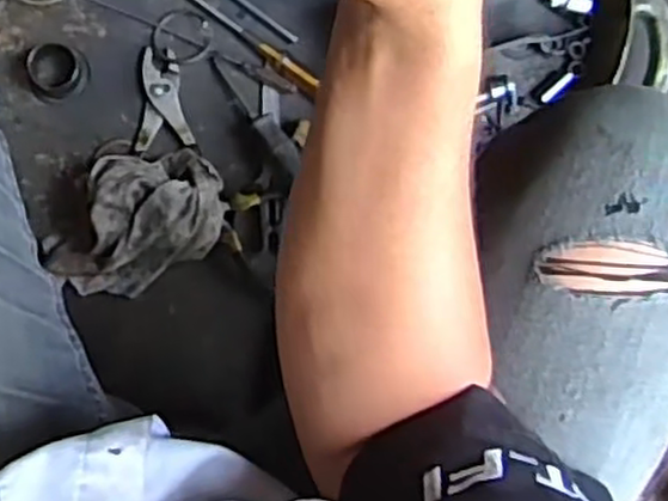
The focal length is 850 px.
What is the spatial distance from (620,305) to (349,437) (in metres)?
0.144

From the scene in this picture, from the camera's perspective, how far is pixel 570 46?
87.9 cm

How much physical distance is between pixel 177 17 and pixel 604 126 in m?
0.543

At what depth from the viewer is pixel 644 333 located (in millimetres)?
419

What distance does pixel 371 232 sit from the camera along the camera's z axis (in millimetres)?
352

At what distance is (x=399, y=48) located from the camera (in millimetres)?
309

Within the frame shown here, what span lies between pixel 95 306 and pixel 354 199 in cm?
55.1

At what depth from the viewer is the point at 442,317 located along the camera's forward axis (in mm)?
377

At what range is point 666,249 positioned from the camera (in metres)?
0.412

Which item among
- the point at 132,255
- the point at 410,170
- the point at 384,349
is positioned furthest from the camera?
the point at 132,255

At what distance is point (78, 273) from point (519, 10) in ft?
1.675

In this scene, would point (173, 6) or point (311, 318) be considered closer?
point (311, 318)

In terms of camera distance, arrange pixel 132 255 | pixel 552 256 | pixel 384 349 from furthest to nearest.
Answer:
pixel 132 255 > pixel 552 256 > pixel 384 349

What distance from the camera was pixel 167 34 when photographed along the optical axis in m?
0.843

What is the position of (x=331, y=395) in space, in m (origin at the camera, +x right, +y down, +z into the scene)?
(-0.001, 0.066, 0.394)

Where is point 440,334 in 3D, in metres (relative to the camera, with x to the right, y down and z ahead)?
(0.047, 0.037, 0.379)

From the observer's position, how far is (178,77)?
840mm

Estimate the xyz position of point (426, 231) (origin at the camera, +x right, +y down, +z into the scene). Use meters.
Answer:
(0.037, -0.008, 0.349)

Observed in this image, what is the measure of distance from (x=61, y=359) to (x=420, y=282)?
25.4 centimetres

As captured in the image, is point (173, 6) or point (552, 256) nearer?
point (552, 256)

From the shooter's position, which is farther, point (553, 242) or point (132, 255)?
point (132, 255)

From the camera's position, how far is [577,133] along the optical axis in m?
0.431

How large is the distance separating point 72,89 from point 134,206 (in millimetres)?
159
